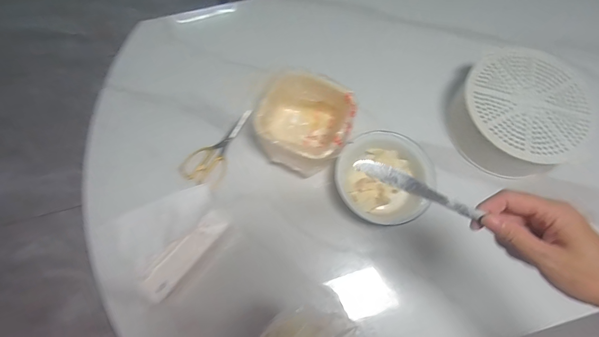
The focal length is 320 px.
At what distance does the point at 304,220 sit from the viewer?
62.1cm

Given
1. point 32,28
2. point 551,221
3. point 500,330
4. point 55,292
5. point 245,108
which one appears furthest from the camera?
point 32,28

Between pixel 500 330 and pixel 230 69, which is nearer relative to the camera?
pixel 500 330

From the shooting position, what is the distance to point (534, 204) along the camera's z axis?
311 millimetres

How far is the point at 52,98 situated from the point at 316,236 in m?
1.49

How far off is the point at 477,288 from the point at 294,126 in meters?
0.45

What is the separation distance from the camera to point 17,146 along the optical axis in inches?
56.09

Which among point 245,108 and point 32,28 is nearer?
point 245,108

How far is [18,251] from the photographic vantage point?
129.0 cm

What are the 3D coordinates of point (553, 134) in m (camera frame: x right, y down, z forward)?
(0.447, -0.059, 0.572)

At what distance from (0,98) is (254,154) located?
1.50 m

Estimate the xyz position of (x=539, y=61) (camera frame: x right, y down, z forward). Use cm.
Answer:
(46.1, -20.5, 62.4)

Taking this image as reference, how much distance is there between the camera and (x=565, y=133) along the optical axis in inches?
22.55

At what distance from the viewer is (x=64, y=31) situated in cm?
152.1

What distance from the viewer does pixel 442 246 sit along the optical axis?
0.60 metres

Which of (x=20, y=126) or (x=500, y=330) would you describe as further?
(x=20, y=126)

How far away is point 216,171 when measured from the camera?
2.108 ft

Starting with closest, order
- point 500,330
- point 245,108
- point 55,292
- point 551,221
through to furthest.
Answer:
point 551,221 < point 500,330 < point 245,108 < point 55,292

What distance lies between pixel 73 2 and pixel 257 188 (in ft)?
5.98

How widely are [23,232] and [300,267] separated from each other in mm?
1333

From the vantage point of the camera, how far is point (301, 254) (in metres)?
0.60

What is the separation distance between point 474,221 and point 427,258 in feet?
0.96

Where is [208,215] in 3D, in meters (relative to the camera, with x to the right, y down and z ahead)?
(-0.152, 0.078, 0.541)
